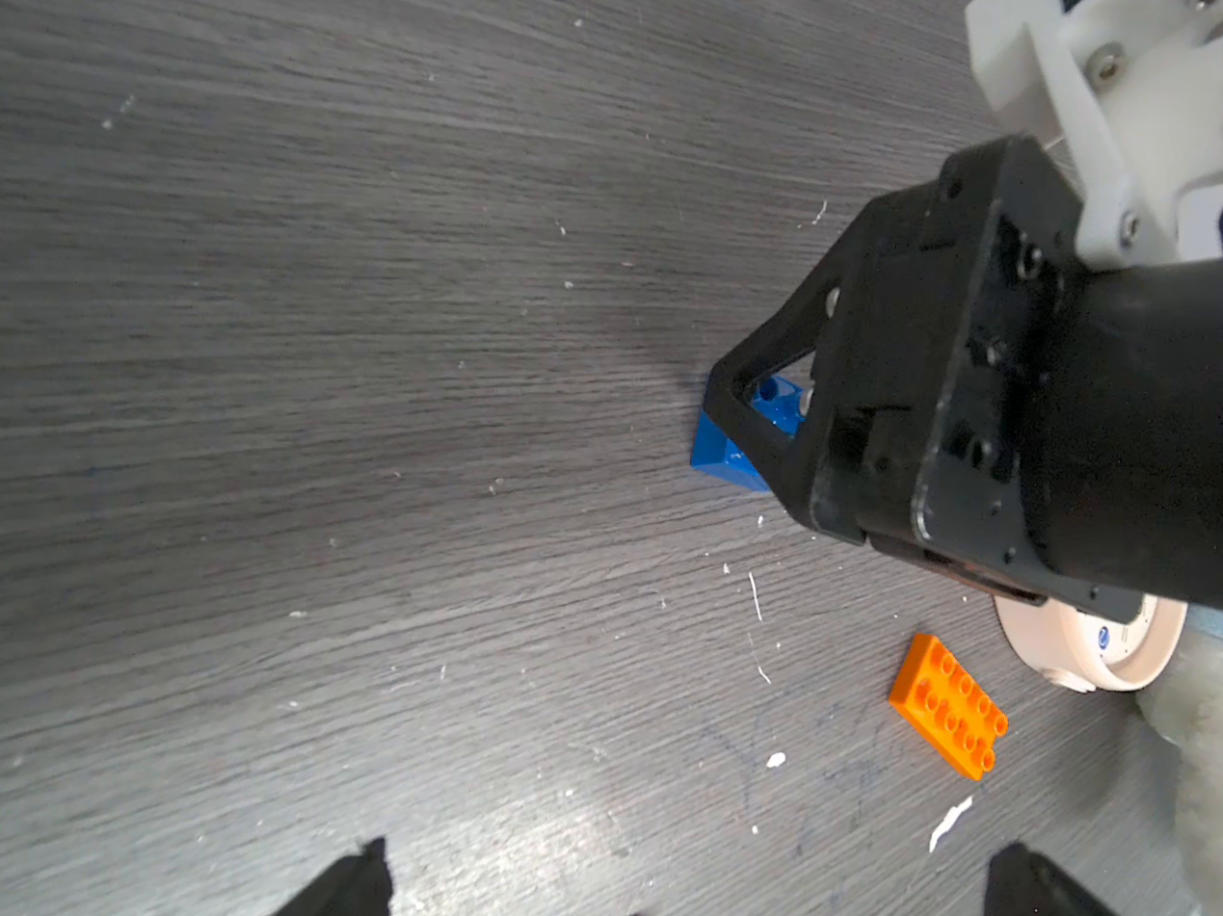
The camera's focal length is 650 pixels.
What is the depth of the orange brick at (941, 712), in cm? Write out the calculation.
Actual size: about 3.1 cm
Edge pixels: (921, 733), (974, 681)
Apparent size = sqrt((974 - 921)^2 + (733 - 681)^2) = 74 px
Depth = focal length * actual size / apparent size = 650 * 3.1 / 74 = 27.2 cm
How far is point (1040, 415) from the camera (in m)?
0.107
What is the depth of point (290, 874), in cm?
15.0
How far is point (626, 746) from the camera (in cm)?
19.9
